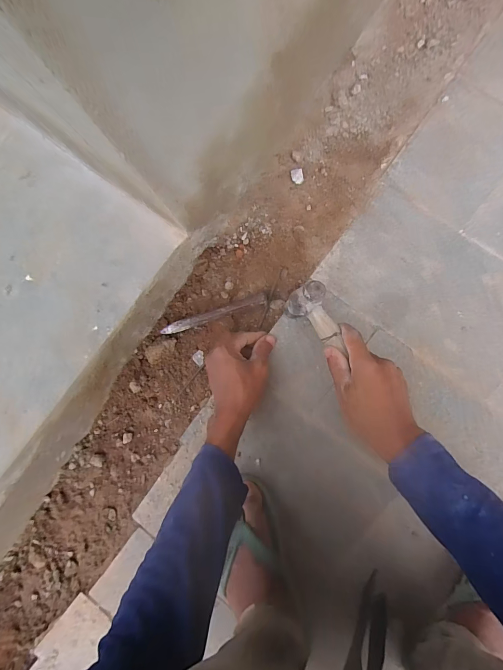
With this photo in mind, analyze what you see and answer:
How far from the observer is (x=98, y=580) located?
0.530 meters

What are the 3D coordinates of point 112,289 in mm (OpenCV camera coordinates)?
(-179, -58, 436)

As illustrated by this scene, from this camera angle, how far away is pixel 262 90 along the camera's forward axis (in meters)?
0.360

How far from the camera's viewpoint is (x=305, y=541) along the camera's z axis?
477 millimetres

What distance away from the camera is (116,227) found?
451 millimetres

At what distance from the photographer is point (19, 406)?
0.441m

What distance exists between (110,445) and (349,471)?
0.375 metres

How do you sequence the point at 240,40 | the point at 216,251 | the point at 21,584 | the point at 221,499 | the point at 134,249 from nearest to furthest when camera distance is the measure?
the point at 240,40 < the point at 221,499 < the point at 134,249 < the point at 216,251 < the point at 21,584

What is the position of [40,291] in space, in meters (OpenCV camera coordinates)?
(-0.282, -0.058, 0.452)

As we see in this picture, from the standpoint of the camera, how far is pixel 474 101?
1.364ft

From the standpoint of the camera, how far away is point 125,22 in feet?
0.695

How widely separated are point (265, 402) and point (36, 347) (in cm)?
31.7

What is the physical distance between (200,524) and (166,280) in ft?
0.990

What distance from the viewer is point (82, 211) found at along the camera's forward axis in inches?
17.73

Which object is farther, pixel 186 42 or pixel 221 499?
pixel 221 499

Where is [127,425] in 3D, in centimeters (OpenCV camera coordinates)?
(-20.1, 14.8, 55.0)

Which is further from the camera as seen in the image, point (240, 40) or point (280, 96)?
point (280, 96)

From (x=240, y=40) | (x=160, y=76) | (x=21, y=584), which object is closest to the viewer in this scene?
(x=160, y=76)

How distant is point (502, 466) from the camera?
0.421m

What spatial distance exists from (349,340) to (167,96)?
0.288m

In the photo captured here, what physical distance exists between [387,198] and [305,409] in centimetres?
30.0

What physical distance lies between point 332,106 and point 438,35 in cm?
14.9

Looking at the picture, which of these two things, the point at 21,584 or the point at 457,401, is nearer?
the point at 457,401
